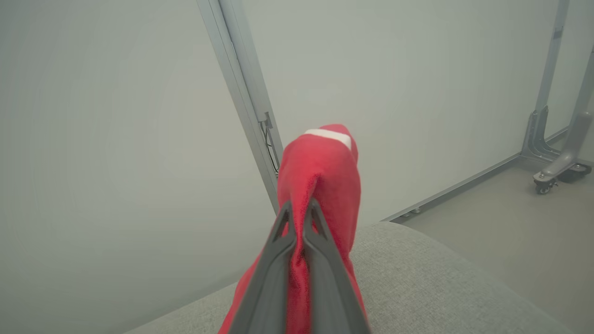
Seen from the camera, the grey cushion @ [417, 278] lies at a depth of 0.226 m.
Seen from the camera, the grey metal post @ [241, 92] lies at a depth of 0.444 m.
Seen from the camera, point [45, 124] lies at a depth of 0.353 m.
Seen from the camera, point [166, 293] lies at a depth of 0.561 m.
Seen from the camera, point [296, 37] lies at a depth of 0.435 m.
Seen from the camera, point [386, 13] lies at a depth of 0.469 m.
